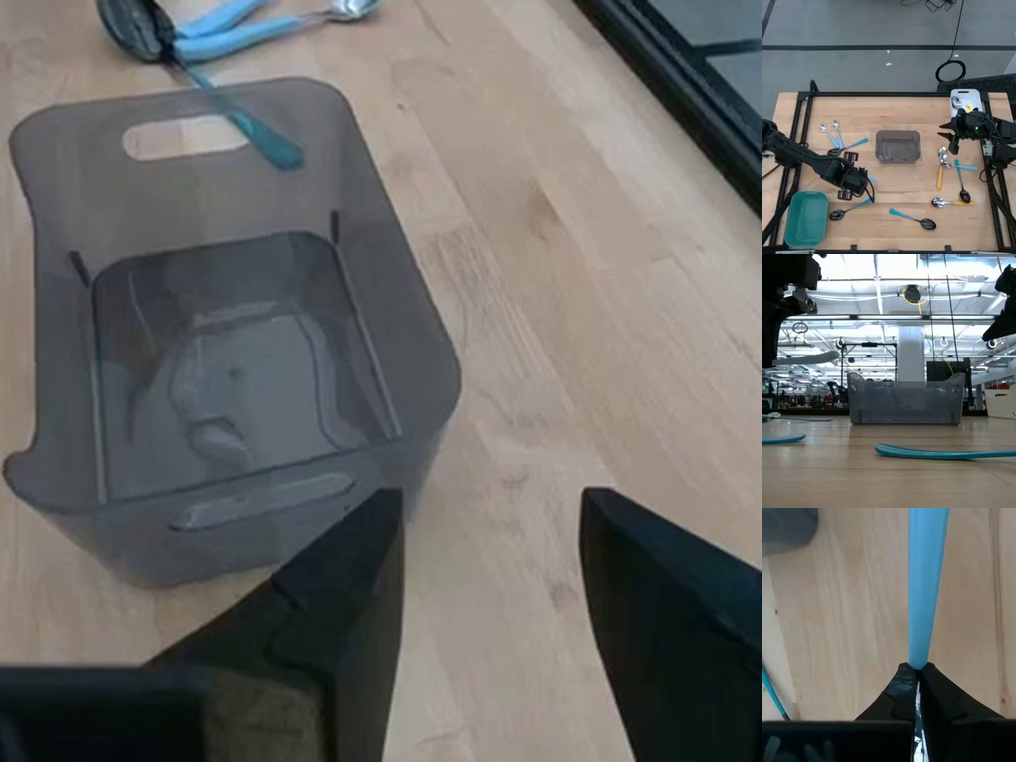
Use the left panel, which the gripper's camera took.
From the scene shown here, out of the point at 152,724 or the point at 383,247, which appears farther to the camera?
the point at 383,247

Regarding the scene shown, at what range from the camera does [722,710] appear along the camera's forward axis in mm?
64

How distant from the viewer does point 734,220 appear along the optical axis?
1.315 ft

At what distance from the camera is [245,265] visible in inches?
14.57

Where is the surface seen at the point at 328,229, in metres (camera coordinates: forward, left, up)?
(0.375, 0.026, 0.077)

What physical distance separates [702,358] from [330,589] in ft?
1.033

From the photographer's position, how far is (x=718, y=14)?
226.8 centimetres

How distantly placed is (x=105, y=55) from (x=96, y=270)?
19.8cm

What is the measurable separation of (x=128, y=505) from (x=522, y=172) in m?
0.306

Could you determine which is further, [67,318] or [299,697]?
[67,318]

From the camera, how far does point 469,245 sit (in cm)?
38.5

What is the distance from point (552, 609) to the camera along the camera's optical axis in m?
0.271

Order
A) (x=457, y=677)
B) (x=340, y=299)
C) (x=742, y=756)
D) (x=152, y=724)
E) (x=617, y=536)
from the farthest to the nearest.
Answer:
(x=340, y=299), (x=457, y=677), (x=617, y=536), (x=742, y=756), (x=152, y=724)

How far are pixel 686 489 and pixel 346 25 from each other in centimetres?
38.8

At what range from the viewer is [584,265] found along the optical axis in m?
0.379

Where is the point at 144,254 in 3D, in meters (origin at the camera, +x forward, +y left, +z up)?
(0.371, 0.117, 0.063)

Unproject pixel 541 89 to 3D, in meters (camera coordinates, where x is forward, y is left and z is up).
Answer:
(0.472, -0.105, 0.189)

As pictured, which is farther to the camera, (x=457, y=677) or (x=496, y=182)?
(x=496, y=182)

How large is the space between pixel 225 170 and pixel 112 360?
103 millimetres

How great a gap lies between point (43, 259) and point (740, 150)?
368 millimetres

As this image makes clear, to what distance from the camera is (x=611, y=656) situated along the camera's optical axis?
9.1 centimetres

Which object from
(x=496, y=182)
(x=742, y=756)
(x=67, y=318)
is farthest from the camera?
(x=496, y=182)

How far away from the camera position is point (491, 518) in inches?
11.52
